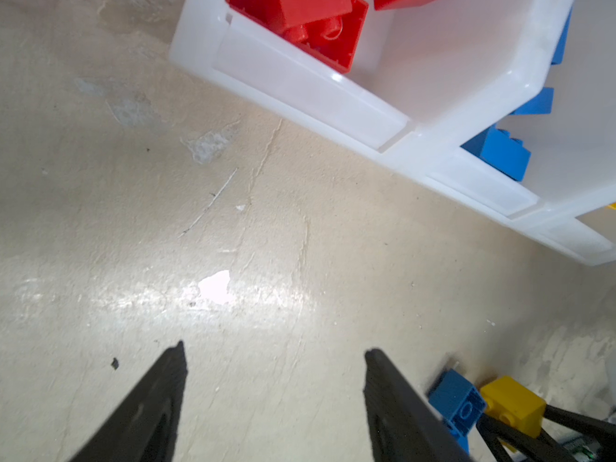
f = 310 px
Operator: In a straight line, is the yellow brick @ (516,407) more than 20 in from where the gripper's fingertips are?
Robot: no
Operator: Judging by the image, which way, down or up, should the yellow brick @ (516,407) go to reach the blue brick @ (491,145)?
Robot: up
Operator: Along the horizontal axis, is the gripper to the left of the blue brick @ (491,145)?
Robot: yes
